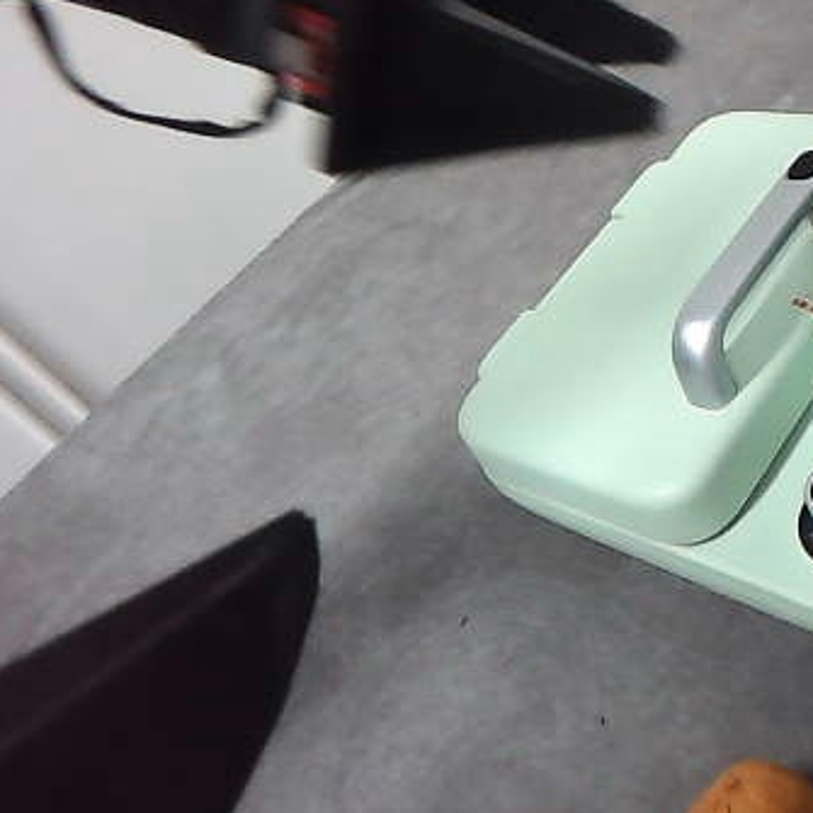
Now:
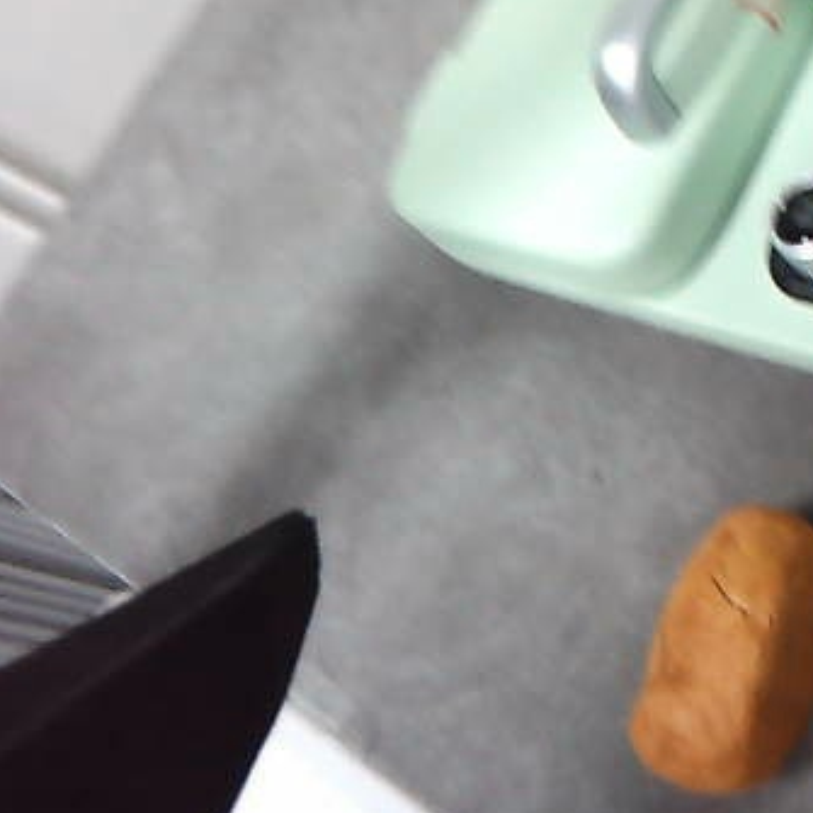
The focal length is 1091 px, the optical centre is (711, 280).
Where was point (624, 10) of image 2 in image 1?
[705, 293]
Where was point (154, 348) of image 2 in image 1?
[173, 544]
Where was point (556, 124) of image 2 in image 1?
[621, 383]
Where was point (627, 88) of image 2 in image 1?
[699, 357]
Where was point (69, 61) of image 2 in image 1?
[117, 268]
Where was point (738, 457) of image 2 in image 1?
[743, 715]
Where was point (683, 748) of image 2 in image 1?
out of view
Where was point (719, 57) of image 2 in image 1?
[774, 345]
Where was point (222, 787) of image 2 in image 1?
on the gripper
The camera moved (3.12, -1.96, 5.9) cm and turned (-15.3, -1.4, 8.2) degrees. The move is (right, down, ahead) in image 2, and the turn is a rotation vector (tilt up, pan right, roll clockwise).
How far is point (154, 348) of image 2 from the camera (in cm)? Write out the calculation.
In image 1: (173, 544)
Lens distortion: small
Corrected for the turn = (173, 544) rotated by (15.3, 1.4, -8.2) degrees = (245, 316)
Shift in x = 245 - 154 = 91 px
Pixels from centre = 245 - 711 = -466 px
Depth = (focal length * move right - pixels from centre * move ahead) / shift = (1091 * 3.12 - (-466) * 5.9) / 91 = (3403.92 - (-2749.4)) / 91 = 6153.32 / 91 = 67.6 cm
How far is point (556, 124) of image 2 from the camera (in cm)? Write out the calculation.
In image 1: (621, 383)
Lens distortion: small
Corrected for the turn = (621, 383) rotated by (15.3, 1.4, -8.2) degrees = (642, 101)
Shift in x = 642 - 556 = 86 px
Pixels from centre = 642 - 711 = -69 px
Depth = (focal length * move right - pixels from centre * move ahead) / shift = (1091 * 3.12 - (-69) * 5.9) / 86 = (3403.92 - (-407.1)) / 86 = 3811.02 / 86 = 44.3 cm
